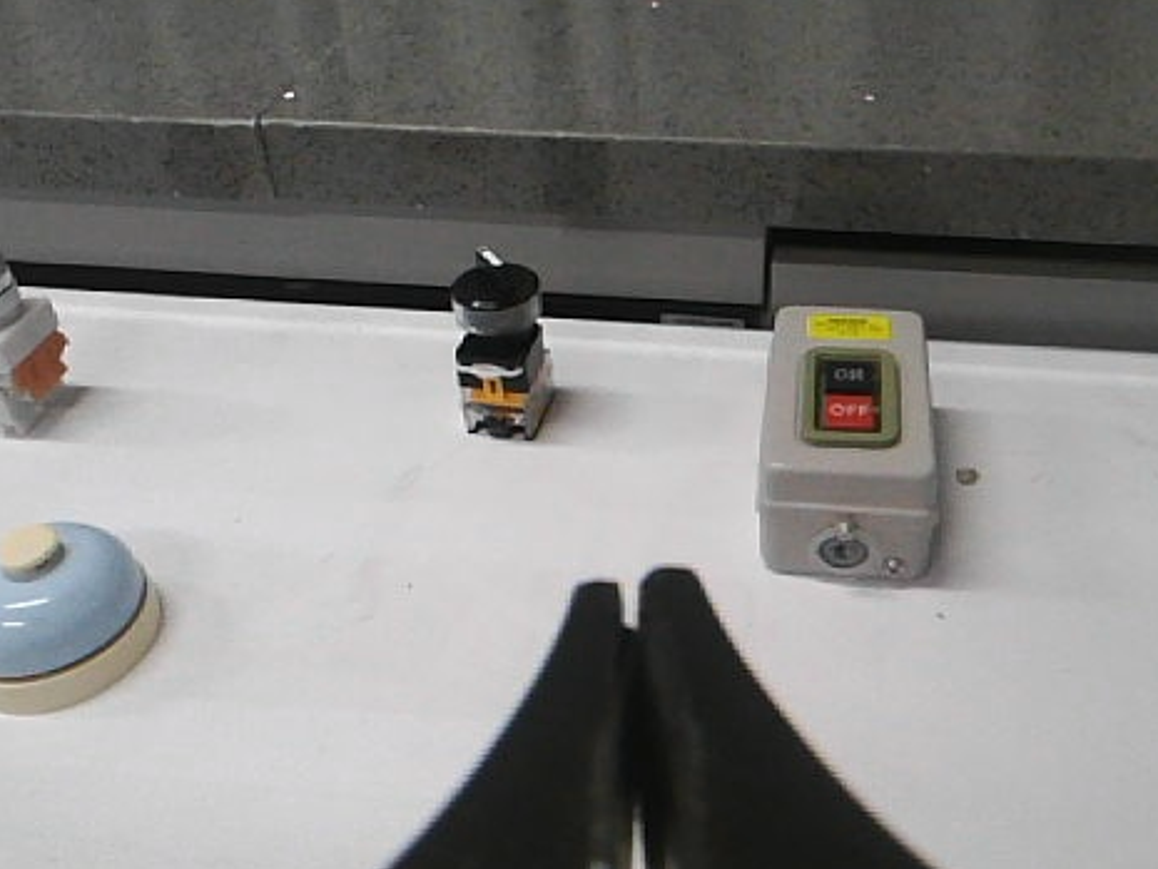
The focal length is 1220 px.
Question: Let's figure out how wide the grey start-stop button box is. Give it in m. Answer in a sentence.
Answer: The width of the grey start-stop button box is 0.056 meters.

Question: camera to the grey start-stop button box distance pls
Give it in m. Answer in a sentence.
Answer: In camera coordinates, the grey start-stop button box has a depth of 0.400 meters.

